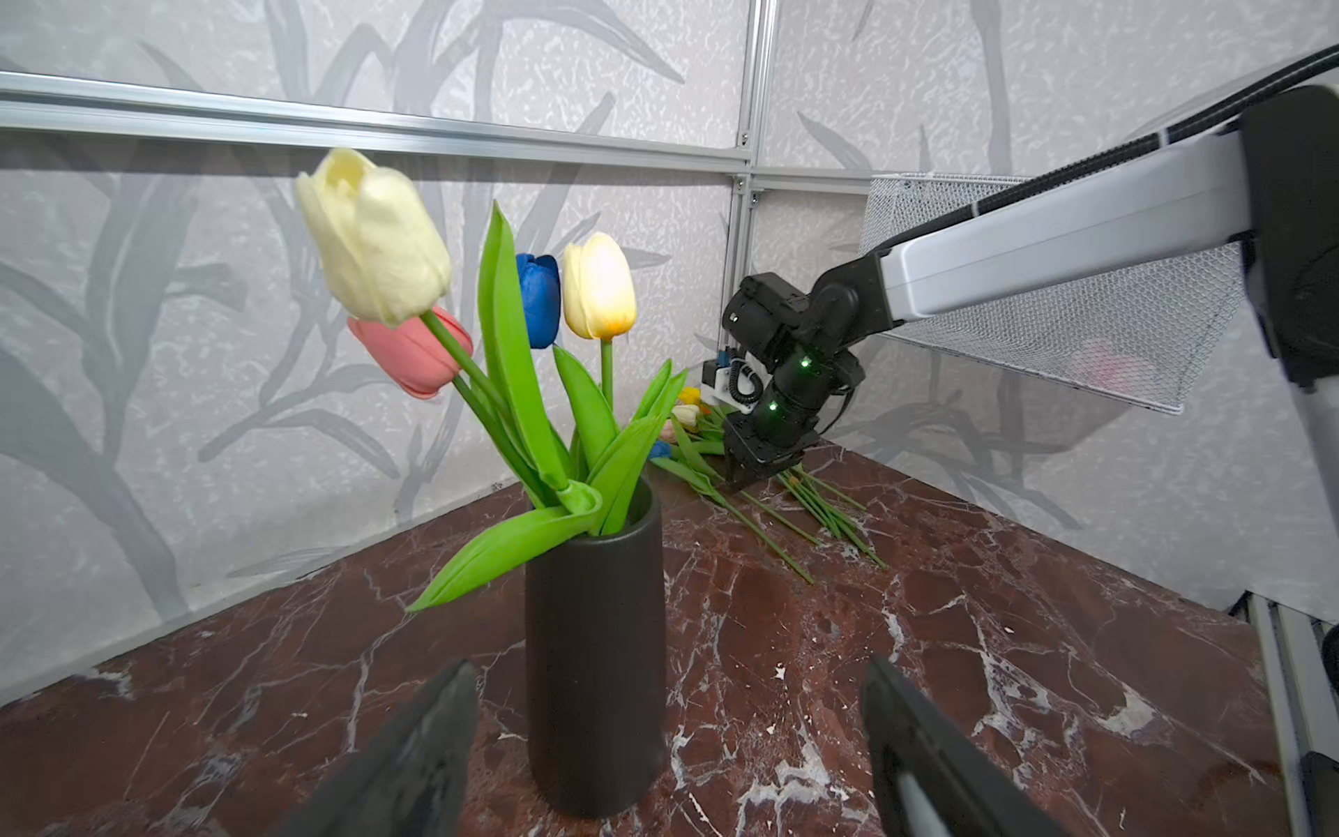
[INFO] grip width for the yellow tulip at pixel column 374, row 234 (centimetres): 3.0
[INFO] less depth (the pink tulip at pixel column 406, row 350 vs the black vase): pink tulip
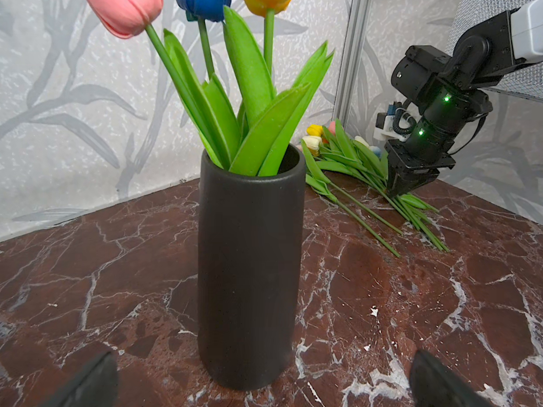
[INFO] grip width for the black vase (centimetres): 7.9
